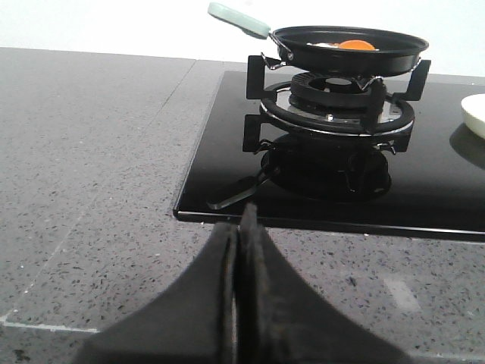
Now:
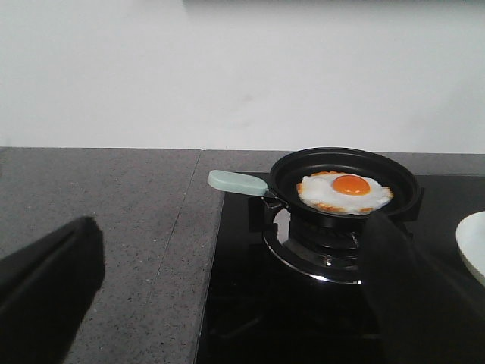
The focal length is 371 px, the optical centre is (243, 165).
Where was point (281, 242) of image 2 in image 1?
[280, 106]
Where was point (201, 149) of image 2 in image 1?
[197, 59]
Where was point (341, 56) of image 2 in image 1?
out of view
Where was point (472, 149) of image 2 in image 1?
[473, 71]
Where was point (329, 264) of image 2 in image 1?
[330, 119]
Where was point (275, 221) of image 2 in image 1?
[274, 95]
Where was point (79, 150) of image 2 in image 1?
[68, 52]
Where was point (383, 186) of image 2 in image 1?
hidden
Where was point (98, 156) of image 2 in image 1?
[88, 57]
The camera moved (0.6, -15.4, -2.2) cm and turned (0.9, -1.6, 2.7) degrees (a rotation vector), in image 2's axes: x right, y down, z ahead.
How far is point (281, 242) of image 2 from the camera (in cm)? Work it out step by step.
Match in image 1: (280, 106)
Lens distortion: small
Corrected for the turn = (280, 106) rotated by (-0.9, 1.6, -2.7) degrees = (288, 110)
Disparity in y = 110 - 242 = -132 px
Pixels from centre = 110 - 165 = -55 px
Depth = (focal length * move down - pixels from centre * move ahead) / disparity = (371 * (-15.4) - (-55) * (-2.2)) / (-132) = (-5713.4 - 121) / (-132) = -5834.4 / (-132) = 44.2 cm
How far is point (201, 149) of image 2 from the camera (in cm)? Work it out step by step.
Match in image 1: (197, 59)
Lens distortion: small
Corrected for the turn = (197, 59) rotated by (-0.9, 1.6, -2.7) degrees = (203, 68)
Disparity in y = 68 - 149 = -81 px
Pixels from centre = 68 - 165 = -97 px
Depth = (focal length * move down - pixels from centre * move ahead) / disparity = (371 * (-15.4) - (-97) * (-2.2)) / (-81) = (-5713.4 - 213.4) / (-81) = -5926.8 / (-81) = 73.2 cm
